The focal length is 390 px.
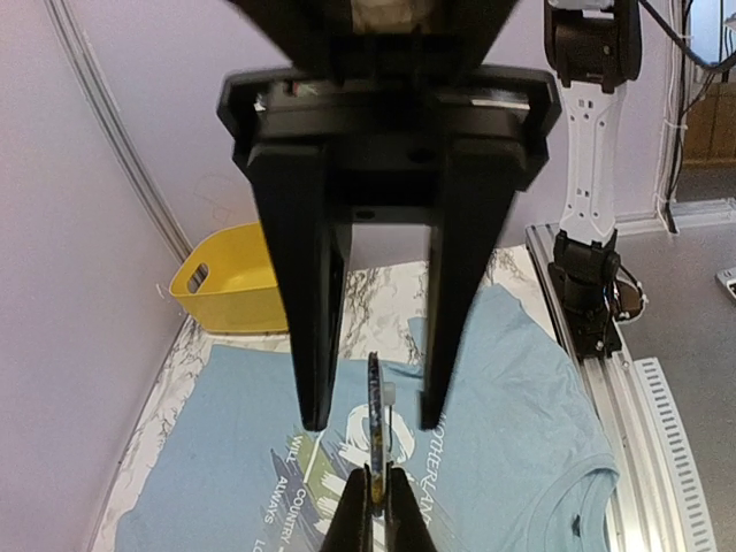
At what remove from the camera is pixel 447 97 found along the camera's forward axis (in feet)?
0.31

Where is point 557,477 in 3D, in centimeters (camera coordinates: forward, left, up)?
(35.9, -20.1, -21.3)

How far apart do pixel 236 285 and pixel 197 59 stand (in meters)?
0.47

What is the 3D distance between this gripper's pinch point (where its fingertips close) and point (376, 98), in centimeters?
10.2

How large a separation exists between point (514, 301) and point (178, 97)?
26.63 inches

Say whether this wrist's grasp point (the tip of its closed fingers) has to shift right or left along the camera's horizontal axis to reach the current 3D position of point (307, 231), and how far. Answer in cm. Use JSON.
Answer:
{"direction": "left", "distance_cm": 1.8}

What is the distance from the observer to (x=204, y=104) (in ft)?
1.95

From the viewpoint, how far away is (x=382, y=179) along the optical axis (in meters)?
0.11

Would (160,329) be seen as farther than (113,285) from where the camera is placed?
Yes

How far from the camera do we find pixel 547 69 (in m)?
0.50

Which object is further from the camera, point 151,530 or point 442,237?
point 151,530

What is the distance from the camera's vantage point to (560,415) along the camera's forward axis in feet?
1.36

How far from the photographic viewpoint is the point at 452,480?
1.311 feet

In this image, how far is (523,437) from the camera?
1.348 ft

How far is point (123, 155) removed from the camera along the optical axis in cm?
64.3

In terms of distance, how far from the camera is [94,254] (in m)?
0.58

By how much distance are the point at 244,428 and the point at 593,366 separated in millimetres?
504

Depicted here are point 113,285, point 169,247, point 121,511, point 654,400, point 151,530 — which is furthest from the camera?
point 169,247

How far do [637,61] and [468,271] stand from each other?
34.6cm

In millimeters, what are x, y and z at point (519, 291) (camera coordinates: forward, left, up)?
(591, -230, -12)

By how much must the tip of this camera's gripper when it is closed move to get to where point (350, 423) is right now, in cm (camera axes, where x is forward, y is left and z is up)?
(40.0, 3.4, -13.2)

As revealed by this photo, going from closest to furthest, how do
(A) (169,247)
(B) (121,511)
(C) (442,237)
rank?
(C) (442,237) → (B) (121,511) → (A) (169,247)

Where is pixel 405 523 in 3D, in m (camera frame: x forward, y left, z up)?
(0.066, -0.006, -0.047)

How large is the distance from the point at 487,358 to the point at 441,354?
441mm

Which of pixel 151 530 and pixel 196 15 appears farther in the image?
pixel 196 15

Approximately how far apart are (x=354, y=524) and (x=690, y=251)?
29.49 inches

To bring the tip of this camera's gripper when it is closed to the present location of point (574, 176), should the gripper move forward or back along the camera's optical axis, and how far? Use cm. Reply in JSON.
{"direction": "forward", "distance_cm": 29.8}
